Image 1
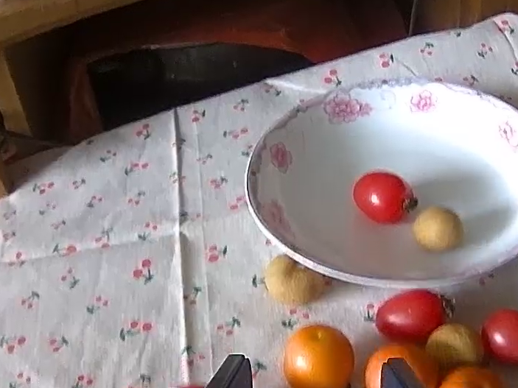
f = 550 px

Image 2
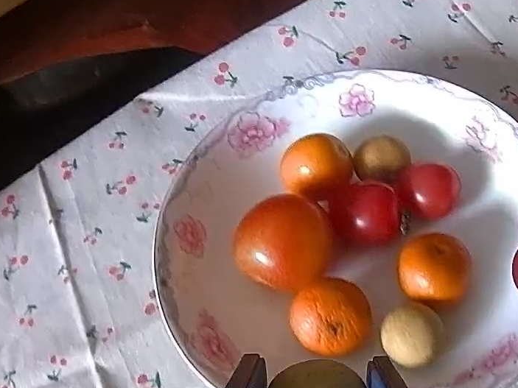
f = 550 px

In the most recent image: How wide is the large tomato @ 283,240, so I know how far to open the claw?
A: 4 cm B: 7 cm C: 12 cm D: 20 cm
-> A
